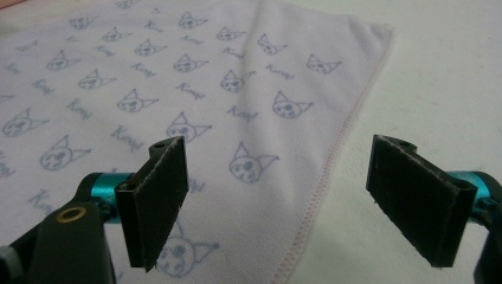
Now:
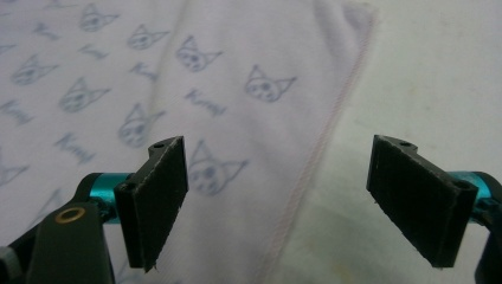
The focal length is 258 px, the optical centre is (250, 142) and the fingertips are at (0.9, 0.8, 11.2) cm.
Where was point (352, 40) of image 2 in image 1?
[378, 44]
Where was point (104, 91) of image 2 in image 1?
[205, 62]
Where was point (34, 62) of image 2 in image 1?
[149, 43]
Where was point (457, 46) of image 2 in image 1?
[450, 53]
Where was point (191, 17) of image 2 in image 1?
[261, 24]
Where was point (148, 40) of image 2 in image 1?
[232, 36]
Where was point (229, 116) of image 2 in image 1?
[297, 79]
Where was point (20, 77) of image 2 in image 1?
[140, 51]
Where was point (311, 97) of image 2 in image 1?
[353, 72]
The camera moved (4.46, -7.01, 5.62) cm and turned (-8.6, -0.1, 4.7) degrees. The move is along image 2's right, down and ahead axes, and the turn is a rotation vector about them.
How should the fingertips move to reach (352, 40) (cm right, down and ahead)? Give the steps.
In image 1: (378, 44)
Lens distortion: small
Without the rotation = (378, 44) rotated by (8.6, 0.1, -4.7) degrees = (378, -15)
Disparity in y = -15 − 40 = -55 px
Pixels from centre = -15 − 142 = -157 px
Depth = (focal length × move down − pixels from centre × move ahead) / disparity = (258 × (-7.01) − (-157) × 5.62) / (-55) = (-1808.58 − (-882.34)) / (-55) = -926.24 / (-55) = 16.8 cm
Right of the camera = (x − centre x) × depth / focal length = (352 − 250) × 16.8 / 258 = 6.6 cm
Down from the camera = (y − centre y) × depth / focal length = (40 − 142) × 16.8 / 258 = -6.6 cm
From the fingertips = (right, down, depth) − fingertips = (6.6, -6.6, 16.8) − (0.9, 0.8, 11.2) = (5.7, -7.4, 5.6) cm
Between the fingers? no
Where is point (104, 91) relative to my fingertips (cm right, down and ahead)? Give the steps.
In image 1: (205, 62)
Lens distortion: small
Without the rotation = (205, 62) rotated by (8.6, 0.1, -4.7) degrees = (194, 22)
Disparity in x = 194 − 104 = 90 px
Pixels from centre = 194 − 250 = -56 px
Depth = (focal length × move right − pixels from centre × move ahead) / disparity = (258 × 4.46 − (-56) × 5.62) / 90 = (1150.68 − (-314.72)) / 90 = 1465.4 / 90 = 16.3 cm
Right of the camera = (x − centre x) × depth / focal length = (104 − 250) × 16.3 / 258 = -9.2 cm
Down from the camera = (y − centre y) × depth / focal length = (91 − 142) × 16.3 / 258 = -3.2 cm
From the fingertips = (right, down, depth) − fingertips = (-9.2, -3.2, 16.3) − (0.9, 0.8, 11.2) = (-10.1, -4.0, 5.1) cm
Between the fingers? no
